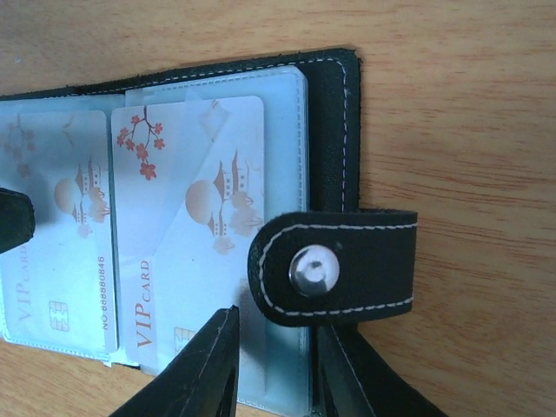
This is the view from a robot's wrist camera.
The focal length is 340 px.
nearest to cam (point <15, 362>|point <414, 314>) - Point <414, 314>
3D dist point <15, 362> to point <343, 143> - 18 cm
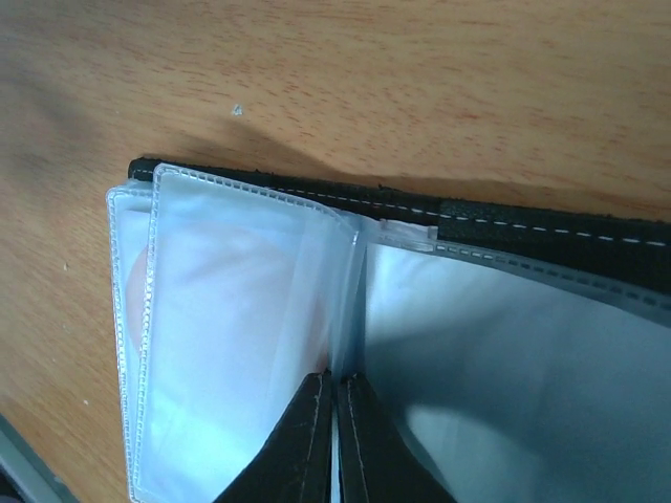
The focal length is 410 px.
nearest to cam (point <50, 350>|point <496, 374>) - Point <496, 374>
3D dist point <549, 130> to point <362, 395> - 6 cm
